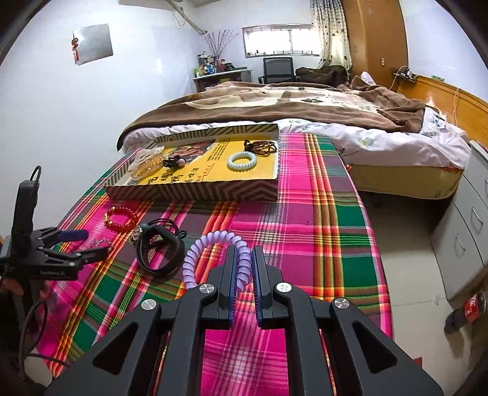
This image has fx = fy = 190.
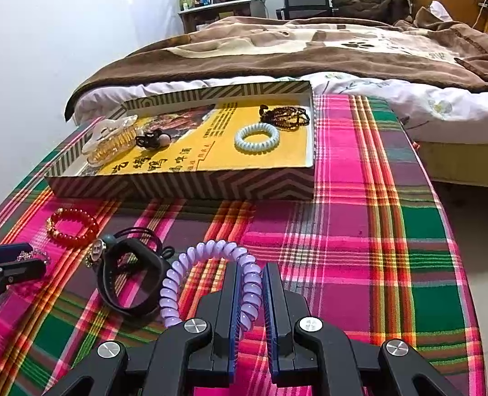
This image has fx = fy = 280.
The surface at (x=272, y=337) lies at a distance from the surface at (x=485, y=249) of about 983 mm.
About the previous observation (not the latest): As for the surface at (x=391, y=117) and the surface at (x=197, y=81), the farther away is the surface at (x=197, y=81).
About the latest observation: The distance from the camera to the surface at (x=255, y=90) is 406 mm.
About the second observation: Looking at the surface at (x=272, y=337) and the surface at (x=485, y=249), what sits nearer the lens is the surface at (x=272, y=337).
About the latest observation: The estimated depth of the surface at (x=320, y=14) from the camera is 2120 mm.
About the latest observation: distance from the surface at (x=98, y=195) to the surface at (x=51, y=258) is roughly 91 mm
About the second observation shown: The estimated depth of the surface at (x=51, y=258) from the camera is 228 mm.
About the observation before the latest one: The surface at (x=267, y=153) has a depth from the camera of 342 mm.
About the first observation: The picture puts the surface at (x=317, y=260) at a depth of 171 mm.
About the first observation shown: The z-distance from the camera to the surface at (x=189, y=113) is 864 mm.
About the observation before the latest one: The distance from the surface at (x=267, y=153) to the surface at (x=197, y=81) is 2647 mm.
